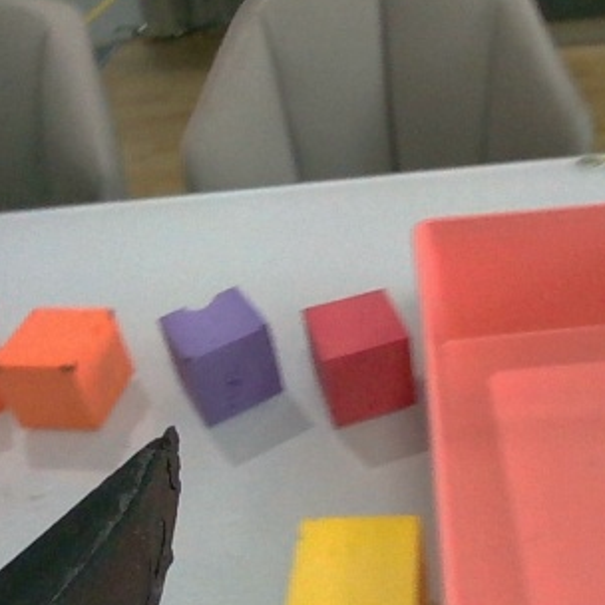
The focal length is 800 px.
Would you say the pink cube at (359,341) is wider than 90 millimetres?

no

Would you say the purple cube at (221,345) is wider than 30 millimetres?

yes

